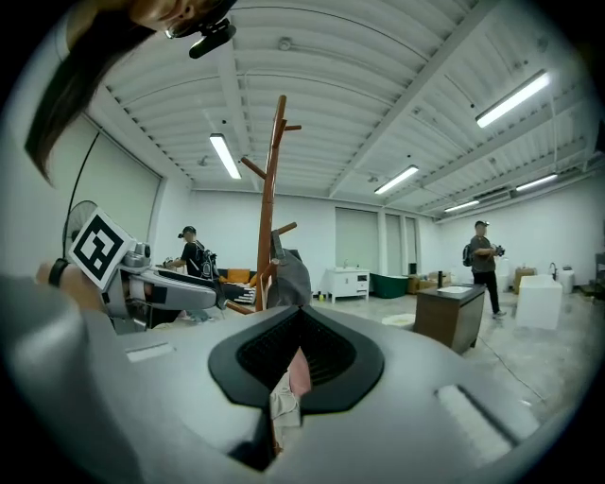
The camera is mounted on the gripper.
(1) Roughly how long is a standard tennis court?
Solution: A standard tennis court is about 24 metres long.
(2) How far into the scene is the coat stand @ (x=268, y=218), counting from the camera?
Solution: 1.2 feet.
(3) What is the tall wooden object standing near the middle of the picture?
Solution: A wooden coat stand
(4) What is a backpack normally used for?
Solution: It is used for carrying belongings on your back.
(5) Report the depth value at the surface at (x=179, y=229).
Solution: 9.5 feet.
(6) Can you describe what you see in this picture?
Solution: A wide fisheye view of a white room with strip lights on the ceiling, showing a wooden coat stand, a few people, some furniture and part of a gripper in the foreground.
(7) Tell me the distance from the viewpoint to the surface at (x=308, y=162).
Solution: 8.5 feet.
(8) What's the straight distance from the surface at (x=308, y=162) over to the surface at (x=185, y=191)?
Solution: 10.4 feet.
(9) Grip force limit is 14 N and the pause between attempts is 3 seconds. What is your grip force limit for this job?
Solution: 14 N
